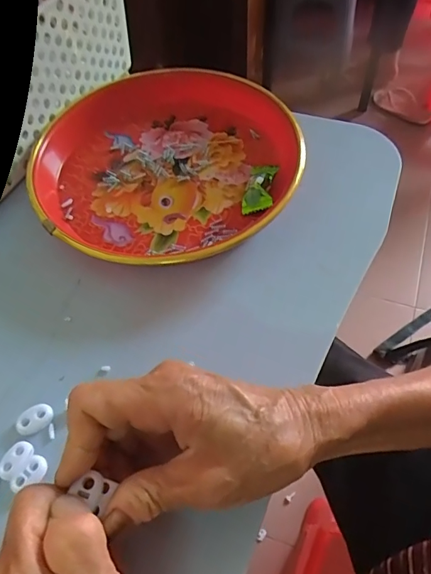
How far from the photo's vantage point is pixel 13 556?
172 millimetres

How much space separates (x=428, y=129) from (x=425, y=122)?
0.03m

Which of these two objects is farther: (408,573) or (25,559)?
(408,573)

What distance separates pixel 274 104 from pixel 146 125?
4.67 inches

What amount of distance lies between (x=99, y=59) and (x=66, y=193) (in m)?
0.14

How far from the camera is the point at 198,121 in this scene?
0.41 m

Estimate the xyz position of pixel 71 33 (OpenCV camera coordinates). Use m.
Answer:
(-0.120, -0.211, 0.373)

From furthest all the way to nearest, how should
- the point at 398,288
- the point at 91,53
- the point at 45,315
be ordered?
1. the point at 398,288
2. the point at 91,53
3. the point at 45,315

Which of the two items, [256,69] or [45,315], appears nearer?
[45,315]

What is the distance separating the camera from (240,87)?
0.40 metres

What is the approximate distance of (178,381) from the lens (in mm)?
205

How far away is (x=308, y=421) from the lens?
8.57 inches

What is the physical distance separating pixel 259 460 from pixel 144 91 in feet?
1.12

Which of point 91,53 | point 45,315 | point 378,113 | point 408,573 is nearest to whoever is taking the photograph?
point 45,315

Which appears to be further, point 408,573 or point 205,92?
point 205,92

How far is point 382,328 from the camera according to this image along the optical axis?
1115mm

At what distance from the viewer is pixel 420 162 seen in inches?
57.68

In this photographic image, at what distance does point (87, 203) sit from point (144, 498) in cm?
24.8

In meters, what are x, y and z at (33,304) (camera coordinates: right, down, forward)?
(-0.130, 0.013, 0.319)

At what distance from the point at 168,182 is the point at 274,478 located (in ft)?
0.83

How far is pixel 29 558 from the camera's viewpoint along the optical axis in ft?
0.56

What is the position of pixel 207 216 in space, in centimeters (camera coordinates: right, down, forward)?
(-0.6, -5.6, 35.3)

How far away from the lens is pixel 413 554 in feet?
1.16
